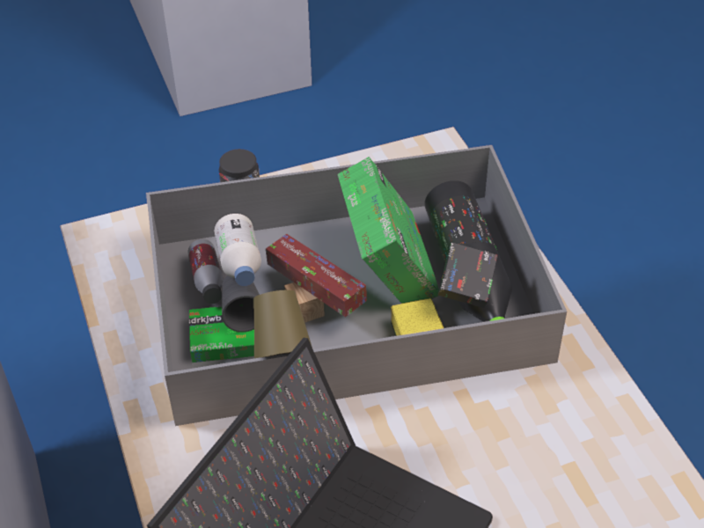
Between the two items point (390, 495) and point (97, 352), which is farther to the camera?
point (97, 352)

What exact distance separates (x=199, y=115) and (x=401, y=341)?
1.75 meters

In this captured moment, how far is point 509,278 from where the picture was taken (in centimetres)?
186.5

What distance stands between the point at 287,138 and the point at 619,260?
98.6cm

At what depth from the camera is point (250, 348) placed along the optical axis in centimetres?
173.6

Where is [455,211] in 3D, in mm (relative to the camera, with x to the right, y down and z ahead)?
(173, -88, 1856)

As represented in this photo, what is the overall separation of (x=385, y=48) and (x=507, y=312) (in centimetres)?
179.3

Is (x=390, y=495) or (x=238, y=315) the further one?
(x=238, y=315)

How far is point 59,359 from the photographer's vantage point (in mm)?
2570

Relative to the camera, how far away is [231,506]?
141.6cm

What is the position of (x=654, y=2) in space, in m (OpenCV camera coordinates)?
(0.983, -0.851, 3.599)

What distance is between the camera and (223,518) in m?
1.40

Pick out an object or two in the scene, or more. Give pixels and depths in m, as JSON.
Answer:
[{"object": "bottle", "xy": [238, 248], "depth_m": 1.723}]

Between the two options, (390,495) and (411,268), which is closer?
(390,495)

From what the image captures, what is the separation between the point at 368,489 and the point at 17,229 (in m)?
1.64

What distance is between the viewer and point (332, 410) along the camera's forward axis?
1.57 meters

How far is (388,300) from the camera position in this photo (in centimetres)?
183.3

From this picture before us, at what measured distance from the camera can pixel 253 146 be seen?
3.11 metres
